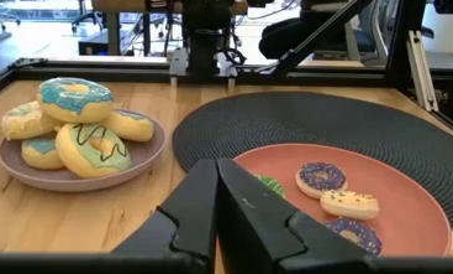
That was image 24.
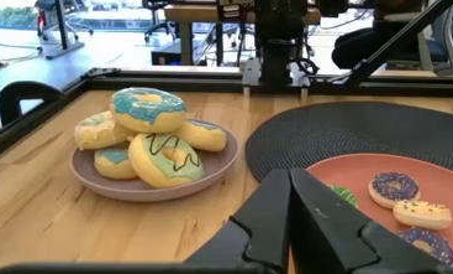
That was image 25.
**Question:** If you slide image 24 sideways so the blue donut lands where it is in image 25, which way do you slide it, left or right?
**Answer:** right

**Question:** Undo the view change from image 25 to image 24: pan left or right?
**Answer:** left

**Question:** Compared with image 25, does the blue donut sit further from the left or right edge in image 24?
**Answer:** right

